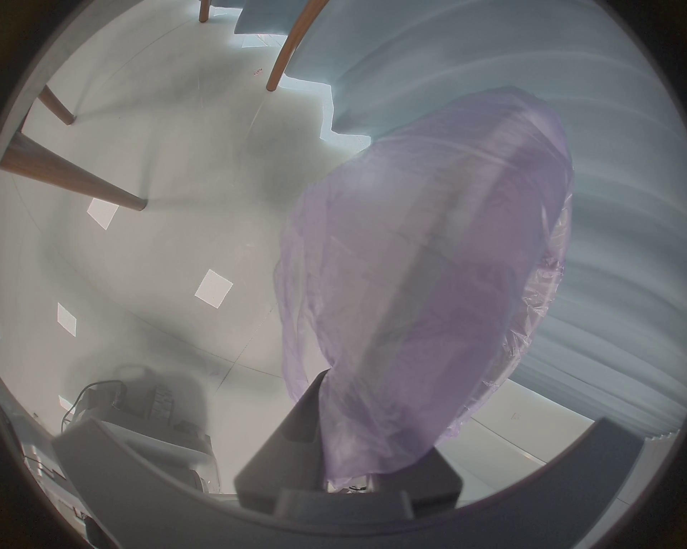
Which is nearer in depth, pixel (279, 119) or pixel (394, 110)?
pixel (394, 110)
Tell me which of pixel (208, 389) and pixel (246, 409) is more distant from the lens.
pixel (246, 409)
How far is pixel (267, 384) away from pixel (272, 312) (metres)?
around 0.283 metres
Tell me how far into the scene pixel (272, 312) sits, measured from the camera. Answer in metres.
around 0.514 metres
